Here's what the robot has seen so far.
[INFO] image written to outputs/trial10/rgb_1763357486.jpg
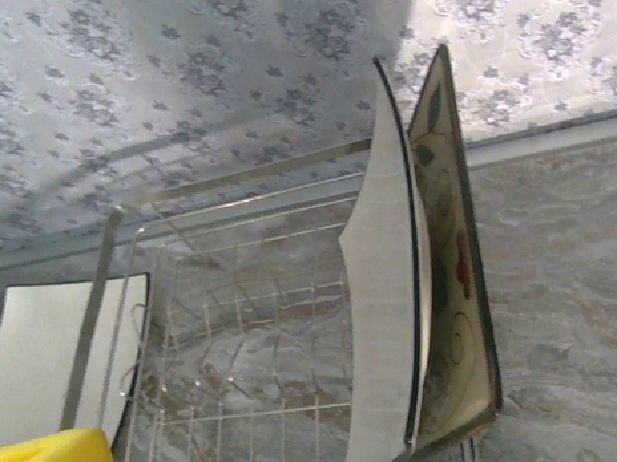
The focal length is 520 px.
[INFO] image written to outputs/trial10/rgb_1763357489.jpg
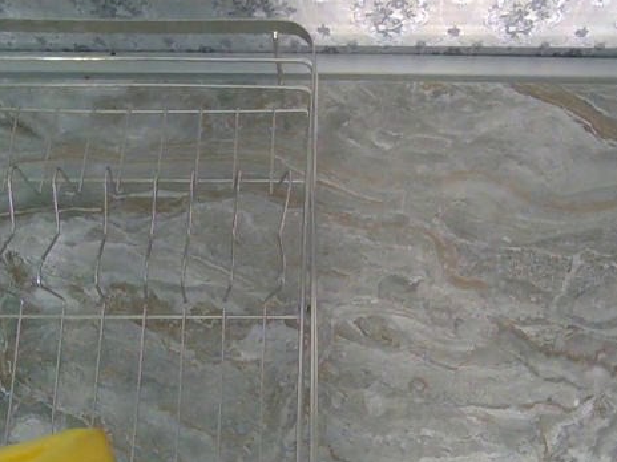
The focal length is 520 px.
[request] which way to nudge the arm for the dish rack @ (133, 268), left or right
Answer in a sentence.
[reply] Relative to the gripper, the dish rack @ (133, 268) is on the left.
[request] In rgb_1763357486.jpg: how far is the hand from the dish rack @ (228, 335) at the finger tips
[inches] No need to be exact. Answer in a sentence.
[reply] The gap between the jaw tips and the dish rack @ (228, 335) is about 18 inches.
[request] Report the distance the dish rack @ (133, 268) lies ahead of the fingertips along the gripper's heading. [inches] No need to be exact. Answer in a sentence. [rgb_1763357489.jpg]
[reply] The gripper's remaining advance to be level with the dish rack @ (133, 268) is 12 inches.
